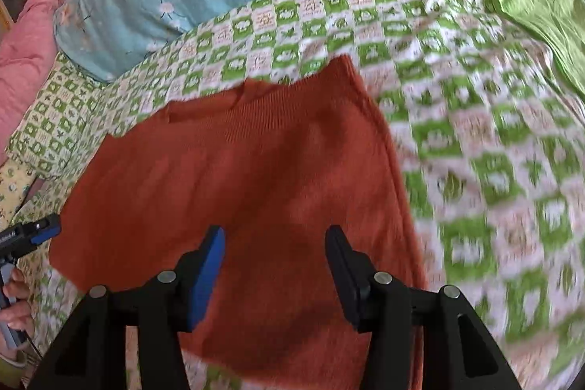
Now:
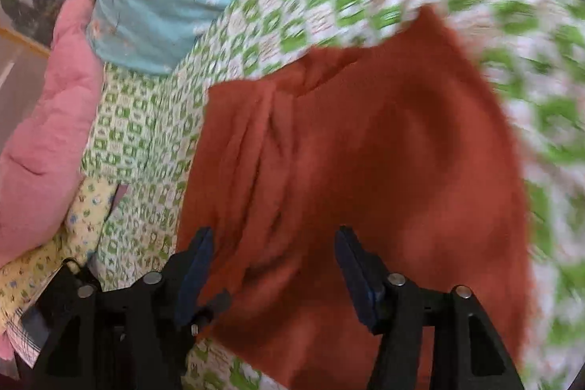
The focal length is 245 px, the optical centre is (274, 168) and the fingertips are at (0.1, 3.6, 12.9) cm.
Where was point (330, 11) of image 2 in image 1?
[270, 54]
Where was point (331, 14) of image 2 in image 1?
[270, 56]
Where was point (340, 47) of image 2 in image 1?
[269, 83]
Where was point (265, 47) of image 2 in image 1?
[208, 74]
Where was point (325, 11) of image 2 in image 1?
[266, 54]
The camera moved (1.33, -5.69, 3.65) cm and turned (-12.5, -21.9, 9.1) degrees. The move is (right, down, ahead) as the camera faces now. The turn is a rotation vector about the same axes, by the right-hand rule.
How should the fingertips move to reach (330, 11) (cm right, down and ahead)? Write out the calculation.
In image 1: (270, 54)
Lens distortion: too large to triangulate
Depth ≈ 23.7 cm
Right of the camera ≈ 6.6 cm
Down from the camera ≈ -18.2 cm
From the fingertips = (right, down, depth) − fingertips = (6.6, -18.2, 23.7) − (0.1, 3.6, 12.9) = (6.5, -21.8, 10.8) cm
Is that point where the fingertips would close? no
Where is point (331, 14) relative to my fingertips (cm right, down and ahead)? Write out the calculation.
In image 1: (270, 56)
Lens distortion: too large to triangulate
Depth ≈ 23.8 cm
Right of the camera ≈ 6.7 cm
Down from the camera ≈ -17.9 cm
From the fingertips = (right, down, depth) − fingertips = (6.7, -17.9, 23.8) − (0.1, 3.6, 12.9) = (6.6, -21.5, 10.9) cm
Is that point where the fingertips would close? no
